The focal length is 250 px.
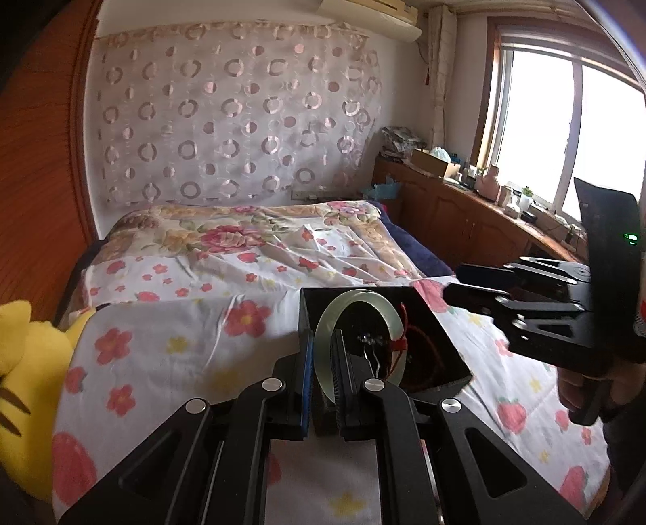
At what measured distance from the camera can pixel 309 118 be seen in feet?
5.405

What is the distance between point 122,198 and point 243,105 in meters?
1.177

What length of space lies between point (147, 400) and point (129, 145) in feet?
6.399

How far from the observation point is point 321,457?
0.156m

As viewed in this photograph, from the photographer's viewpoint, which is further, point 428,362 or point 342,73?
point 342,73

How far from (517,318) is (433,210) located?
5.476 feet

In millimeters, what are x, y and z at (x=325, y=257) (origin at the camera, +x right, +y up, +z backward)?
(9, 64, -895)

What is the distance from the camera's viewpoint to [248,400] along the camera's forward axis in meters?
0.070

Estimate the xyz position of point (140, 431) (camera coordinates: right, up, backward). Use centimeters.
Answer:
(-15.6, -13.4, -13.6)

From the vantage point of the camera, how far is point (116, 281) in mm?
575

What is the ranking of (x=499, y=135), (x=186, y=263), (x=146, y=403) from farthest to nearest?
(x=499, y=135) → (x=186, y=263) → (x=146, y=403)

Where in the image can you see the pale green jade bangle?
[323, 334]

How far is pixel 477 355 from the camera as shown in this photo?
258 mm

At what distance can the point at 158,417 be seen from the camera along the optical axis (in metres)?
0.154

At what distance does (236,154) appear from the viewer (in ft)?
5.352

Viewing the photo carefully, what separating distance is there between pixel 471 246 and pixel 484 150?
90.7 centimetres

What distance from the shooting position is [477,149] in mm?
1480

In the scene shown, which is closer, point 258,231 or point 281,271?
point 281,271
